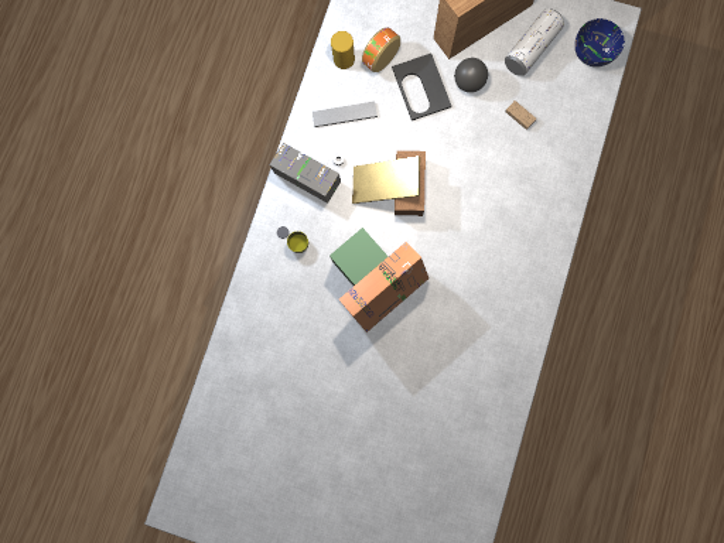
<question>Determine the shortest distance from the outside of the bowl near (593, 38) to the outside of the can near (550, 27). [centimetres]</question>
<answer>3.2</answer>
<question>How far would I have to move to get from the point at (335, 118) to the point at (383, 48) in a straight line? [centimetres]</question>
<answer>16.3</answer>
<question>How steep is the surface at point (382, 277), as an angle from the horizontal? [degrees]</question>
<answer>18</answer>
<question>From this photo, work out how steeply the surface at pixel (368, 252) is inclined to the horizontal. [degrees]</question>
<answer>0</answer>
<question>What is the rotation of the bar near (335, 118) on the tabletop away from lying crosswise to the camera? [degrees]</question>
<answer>9</answer>
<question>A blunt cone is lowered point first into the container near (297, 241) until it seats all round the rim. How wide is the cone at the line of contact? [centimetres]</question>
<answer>3.9</answer>
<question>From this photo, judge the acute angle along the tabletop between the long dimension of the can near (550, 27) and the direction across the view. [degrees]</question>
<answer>52</answer>
